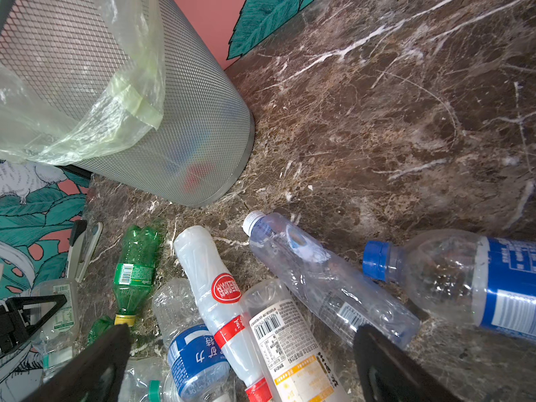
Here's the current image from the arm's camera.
Question: Report the depth value at the blue-capped bottle at <197, 360>. Reply in plain English.
Answer: Its depth is about 9.6 in.

Question: Tell me the horizontal and vertical moves to align the end effector with the white bottle at <306, 380>. Reply in plain English.
Answer: Move the gripper 2.2 in to the right and 4.3 in down.

Question: What's the lateral misalignment of the blue-capped bottle at <197, 360> relative to the jaws? Reply in plain English.
Answer: Estimate: 1.8 in to the left.

Question: How far is the labelled bottle at <489, 282> from me, looking through this camera? Reply in plain English.
Answer: The depth is 5.3 in.

Question: Relative to my gripper, is the labelled bottle at <489, 282> on the left or the right? Reply in plain English.
Answer: Hmm, right.

Question: How far must you still advance to be level with the white bottle at <306, 380>? Reply in plain English.
Answer: 1.6 in from the fingertips.

